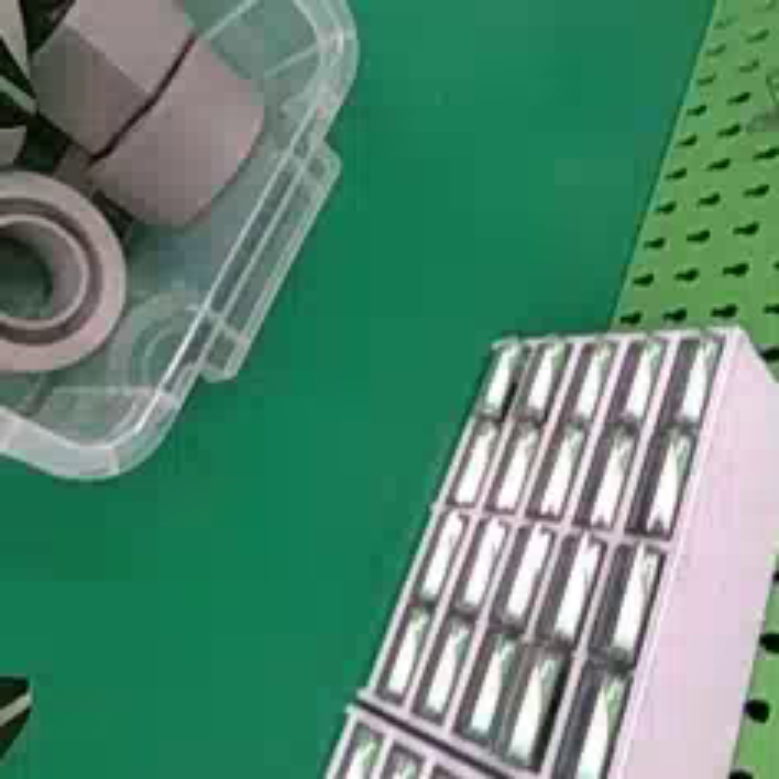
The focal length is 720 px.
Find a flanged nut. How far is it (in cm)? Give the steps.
Position in the image: (14, 206)
Endpoints: (13, 173), (13, 371)
Size in the image = 371 − 173 = 198 px
Physical size ≈ 9.6 cm
Depth = focal length × physical size ÷ size in the image = 720 × 9.6 ÷ 198 = 34.9 cm
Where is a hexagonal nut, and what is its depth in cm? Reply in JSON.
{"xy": [107, 57], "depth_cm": 33.8}
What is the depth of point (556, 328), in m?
0.720
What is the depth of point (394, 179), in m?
0.582
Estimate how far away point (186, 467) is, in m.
0.468
